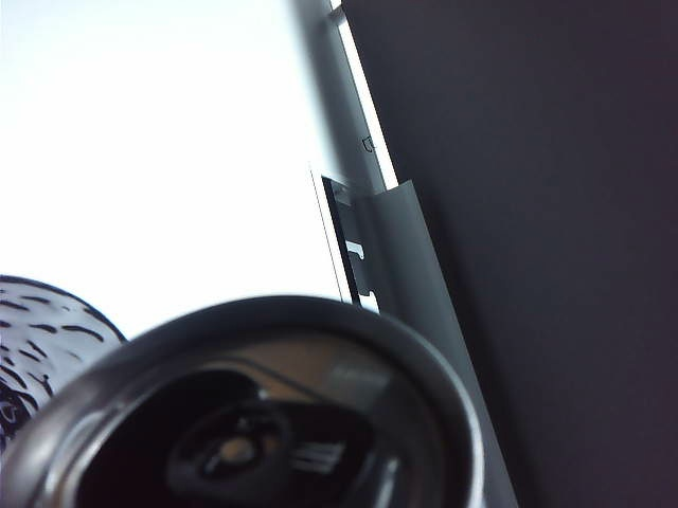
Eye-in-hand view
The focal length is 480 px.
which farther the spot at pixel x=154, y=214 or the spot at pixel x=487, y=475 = spot at pixel x=487, y=475
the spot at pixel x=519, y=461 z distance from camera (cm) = 42
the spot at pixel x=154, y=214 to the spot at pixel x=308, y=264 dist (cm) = 14
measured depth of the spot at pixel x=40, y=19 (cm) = 28
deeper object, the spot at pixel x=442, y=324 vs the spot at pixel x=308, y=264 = spot at pixel x=442, y=324
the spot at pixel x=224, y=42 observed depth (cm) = 43
